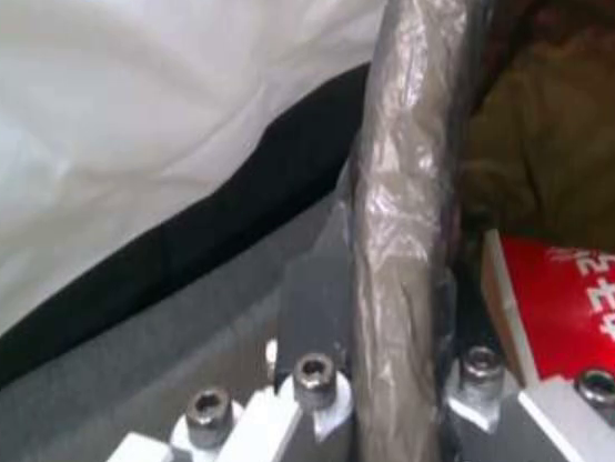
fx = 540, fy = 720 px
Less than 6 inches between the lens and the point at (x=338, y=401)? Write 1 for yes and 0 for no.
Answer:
1
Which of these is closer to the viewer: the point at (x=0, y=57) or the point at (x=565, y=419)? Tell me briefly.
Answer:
That would be the point at (x=565, y=419).
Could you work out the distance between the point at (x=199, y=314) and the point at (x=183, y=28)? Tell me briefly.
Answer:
It comes to 8.1 inches.
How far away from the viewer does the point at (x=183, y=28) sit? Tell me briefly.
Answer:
It's roughly 9.6 inches from the lens.
